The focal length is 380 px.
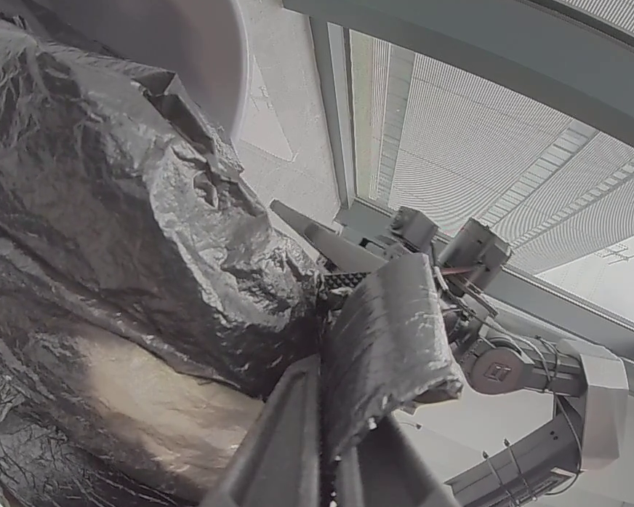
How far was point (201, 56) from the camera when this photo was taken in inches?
8.81

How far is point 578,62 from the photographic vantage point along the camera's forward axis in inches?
17.38

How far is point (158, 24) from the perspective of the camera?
20.6 cm

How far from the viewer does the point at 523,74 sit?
465 mm

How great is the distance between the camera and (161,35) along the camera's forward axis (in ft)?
0.702

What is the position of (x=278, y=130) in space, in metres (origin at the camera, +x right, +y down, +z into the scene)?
(-0.092, -0.286, 0.844)

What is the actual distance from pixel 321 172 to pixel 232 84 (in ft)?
3.582

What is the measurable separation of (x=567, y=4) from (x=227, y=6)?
58.8cm

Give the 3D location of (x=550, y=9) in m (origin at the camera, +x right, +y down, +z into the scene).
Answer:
(0.389, -0.380, 0.461)

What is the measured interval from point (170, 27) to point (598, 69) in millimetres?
589

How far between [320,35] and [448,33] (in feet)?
1.129

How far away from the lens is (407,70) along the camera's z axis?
2.764 ft

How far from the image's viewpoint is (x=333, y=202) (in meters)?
1.699

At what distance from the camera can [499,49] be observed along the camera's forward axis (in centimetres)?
45.8

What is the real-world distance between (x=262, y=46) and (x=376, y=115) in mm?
570

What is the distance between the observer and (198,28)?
0.204 meters

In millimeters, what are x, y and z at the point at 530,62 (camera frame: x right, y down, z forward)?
(316, -266, 450)
